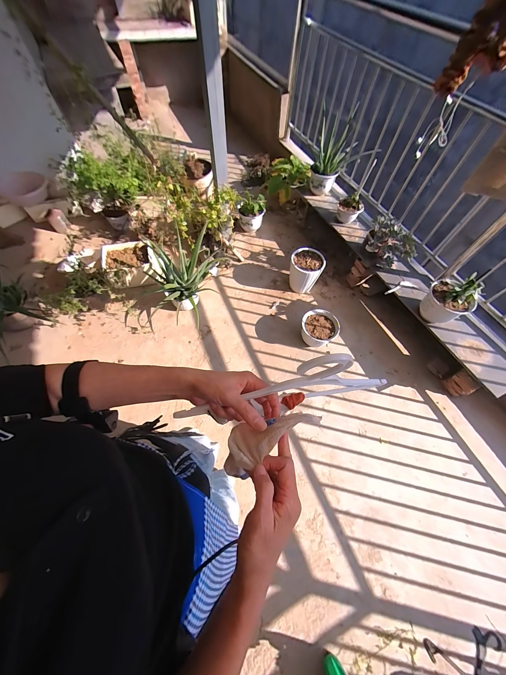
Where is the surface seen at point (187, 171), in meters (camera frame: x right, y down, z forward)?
(-0.636, -1.615, 2.289)

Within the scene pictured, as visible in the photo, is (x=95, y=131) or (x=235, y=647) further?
(x=95, y=131)

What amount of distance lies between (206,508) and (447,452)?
5.169 ft

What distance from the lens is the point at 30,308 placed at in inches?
63.42

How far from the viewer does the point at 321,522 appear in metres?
1.13

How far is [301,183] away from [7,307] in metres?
2.54

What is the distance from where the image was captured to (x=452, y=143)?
4.397 ft

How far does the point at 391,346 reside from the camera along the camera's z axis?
5.484 feet

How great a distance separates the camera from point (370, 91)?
1601 mm

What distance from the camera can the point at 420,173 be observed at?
5.190 feet

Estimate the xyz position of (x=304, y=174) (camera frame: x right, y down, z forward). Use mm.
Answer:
(484, -1522, 2201)

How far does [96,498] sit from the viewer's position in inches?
7.33

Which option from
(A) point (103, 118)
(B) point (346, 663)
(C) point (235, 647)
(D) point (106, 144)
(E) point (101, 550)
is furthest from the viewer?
(D) point (106, 144)

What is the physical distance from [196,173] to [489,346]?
9.000ft

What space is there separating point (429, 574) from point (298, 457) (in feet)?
2.39

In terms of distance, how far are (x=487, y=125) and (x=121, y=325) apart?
241.0 centimetres

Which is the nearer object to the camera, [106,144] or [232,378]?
[232,378]

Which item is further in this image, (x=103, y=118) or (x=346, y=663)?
(x=103, y=118)

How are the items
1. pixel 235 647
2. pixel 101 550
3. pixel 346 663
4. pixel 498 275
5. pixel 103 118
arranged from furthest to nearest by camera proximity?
1. pixel 103 118
2. pixel 498 275
3. pixel 346 663
4. pixel 235 647
5. pixel 101 550

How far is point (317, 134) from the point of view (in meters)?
2.20

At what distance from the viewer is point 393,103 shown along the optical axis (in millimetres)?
1538

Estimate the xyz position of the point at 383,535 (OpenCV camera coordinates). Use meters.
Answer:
(0.625, 0.947, 1.133)

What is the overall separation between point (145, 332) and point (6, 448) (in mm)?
1608
